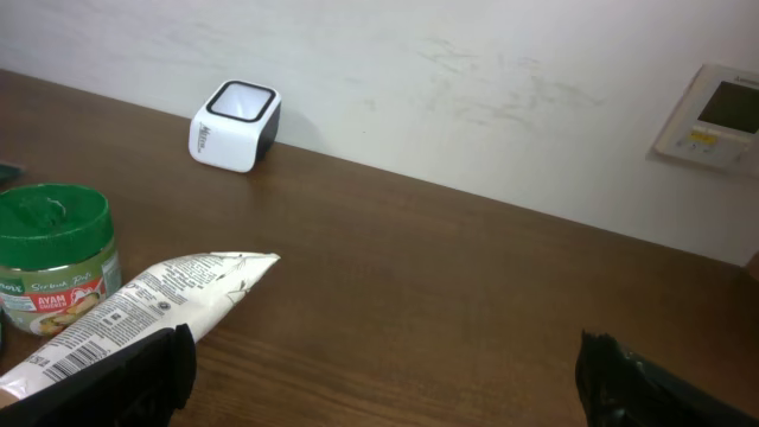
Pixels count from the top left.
<question>Determine whether the green round lid at (56, 225) or the barcode at (90, 351) is closer to the gripper's fingertip.
(a) the green round lid
(b) the barcode</question>
<answer>b</answer>
